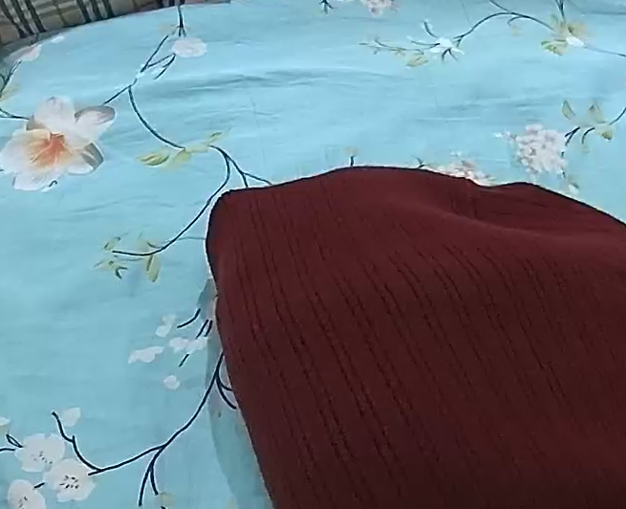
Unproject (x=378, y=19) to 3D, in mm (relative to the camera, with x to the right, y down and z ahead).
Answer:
(66, -221, 524)

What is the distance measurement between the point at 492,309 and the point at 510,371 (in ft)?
0.084

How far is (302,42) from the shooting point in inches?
19.87

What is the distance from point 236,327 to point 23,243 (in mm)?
183

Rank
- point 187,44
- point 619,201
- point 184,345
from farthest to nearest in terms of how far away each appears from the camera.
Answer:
point 187,44 > point 619,201 > point 184,345

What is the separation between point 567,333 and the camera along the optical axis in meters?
0.209

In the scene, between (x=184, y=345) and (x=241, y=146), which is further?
(x=241, y=146)

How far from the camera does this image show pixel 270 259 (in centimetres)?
26.6

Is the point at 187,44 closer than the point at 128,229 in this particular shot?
No

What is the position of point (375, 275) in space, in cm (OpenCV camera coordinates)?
(2.4, 0.8, 22.9)

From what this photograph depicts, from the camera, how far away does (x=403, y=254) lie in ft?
0.772

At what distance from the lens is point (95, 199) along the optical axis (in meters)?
0.376

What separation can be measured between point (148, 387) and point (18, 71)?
0.386 metres

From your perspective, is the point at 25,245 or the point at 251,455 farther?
the point at 25,245

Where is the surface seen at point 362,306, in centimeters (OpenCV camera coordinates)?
(1.9, 1.9, 22.0)

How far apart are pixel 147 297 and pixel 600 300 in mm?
225

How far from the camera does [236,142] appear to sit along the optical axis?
417mm

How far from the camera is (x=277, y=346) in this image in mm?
229

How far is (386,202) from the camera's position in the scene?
0.275 meters

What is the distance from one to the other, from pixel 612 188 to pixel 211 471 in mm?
332

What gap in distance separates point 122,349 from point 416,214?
0.515 feet

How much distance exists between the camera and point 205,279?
31.8 cm

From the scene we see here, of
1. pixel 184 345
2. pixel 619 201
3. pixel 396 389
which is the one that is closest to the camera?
pixel 396 389
